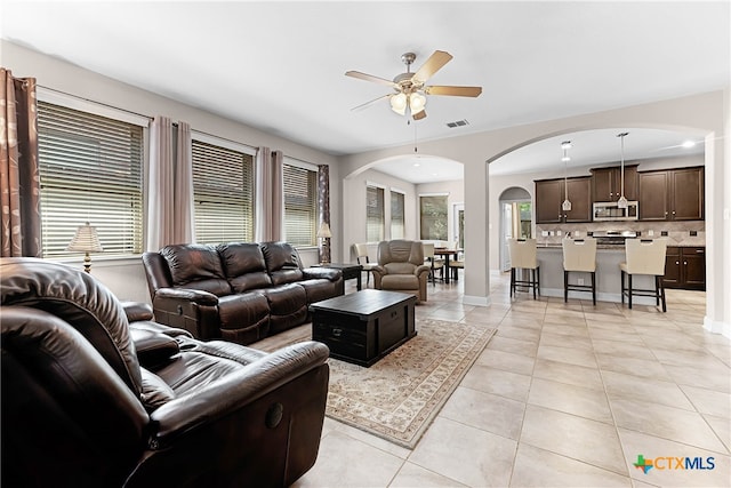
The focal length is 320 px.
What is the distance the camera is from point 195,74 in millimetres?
3215

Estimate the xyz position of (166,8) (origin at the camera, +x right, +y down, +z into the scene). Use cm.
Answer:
(-141, -166, 227)

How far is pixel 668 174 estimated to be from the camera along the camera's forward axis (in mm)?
6598

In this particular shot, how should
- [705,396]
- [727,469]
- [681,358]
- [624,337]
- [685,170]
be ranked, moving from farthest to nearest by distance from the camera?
[685,170] > [624,337] > [681,358] > [705,396] > [727,469]

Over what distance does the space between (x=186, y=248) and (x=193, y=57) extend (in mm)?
1896

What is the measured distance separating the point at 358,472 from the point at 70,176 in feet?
11.8

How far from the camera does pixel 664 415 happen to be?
202 cm

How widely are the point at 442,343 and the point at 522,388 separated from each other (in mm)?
992

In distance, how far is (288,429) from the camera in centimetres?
129

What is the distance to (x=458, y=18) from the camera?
239cm

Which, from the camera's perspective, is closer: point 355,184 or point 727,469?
point 727,469

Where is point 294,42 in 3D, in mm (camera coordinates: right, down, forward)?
(-597, -1682, 2686)

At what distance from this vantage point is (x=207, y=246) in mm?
3814

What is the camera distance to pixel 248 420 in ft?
3.63

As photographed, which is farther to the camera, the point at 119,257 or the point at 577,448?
the point at 119,257

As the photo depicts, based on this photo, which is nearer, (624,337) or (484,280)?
(624,337)

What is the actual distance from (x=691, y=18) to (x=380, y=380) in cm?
359

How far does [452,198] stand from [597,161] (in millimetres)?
3515

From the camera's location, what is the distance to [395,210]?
30.0 feet

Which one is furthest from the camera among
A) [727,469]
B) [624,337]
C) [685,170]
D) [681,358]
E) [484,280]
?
[685,170]

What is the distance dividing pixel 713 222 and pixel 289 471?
202 inches

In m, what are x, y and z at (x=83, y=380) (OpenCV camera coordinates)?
(-0.65, 0.31, 0.74)

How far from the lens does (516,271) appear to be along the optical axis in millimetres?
6492
